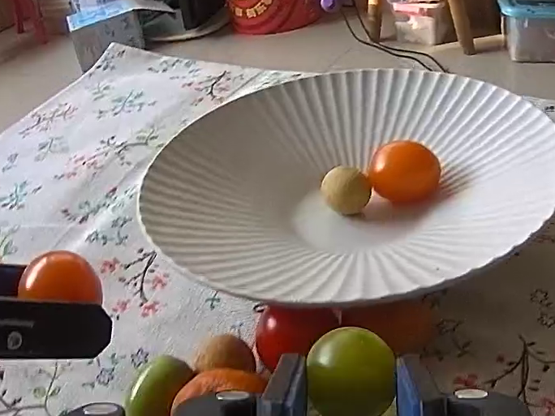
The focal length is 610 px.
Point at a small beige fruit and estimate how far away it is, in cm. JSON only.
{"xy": [347, 190], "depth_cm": 29.7}
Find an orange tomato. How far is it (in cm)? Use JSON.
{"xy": [406, 169], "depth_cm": 29.8}
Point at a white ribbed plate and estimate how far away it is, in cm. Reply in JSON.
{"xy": [225, 246], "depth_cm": 27.0}
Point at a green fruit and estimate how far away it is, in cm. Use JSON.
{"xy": [351, 376], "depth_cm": 13.5}
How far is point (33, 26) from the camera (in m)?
1.82
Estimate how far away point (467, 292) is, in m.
0.27
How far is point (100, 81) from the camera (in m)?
0.51
